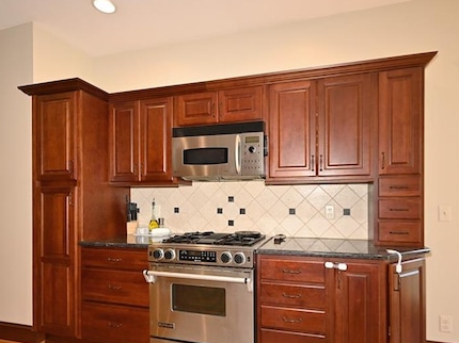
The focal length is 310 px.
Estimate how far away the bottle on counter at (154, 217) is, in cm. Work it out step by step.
Edge pixels: (153, 198), (153, 230)
Physical size ≈ 32.1 cm
Apparent size = 230 - 198 = 32 px
Depth = focal length * physical size / apparent size = 310 * 32.1 / 32 = 311.0 cm
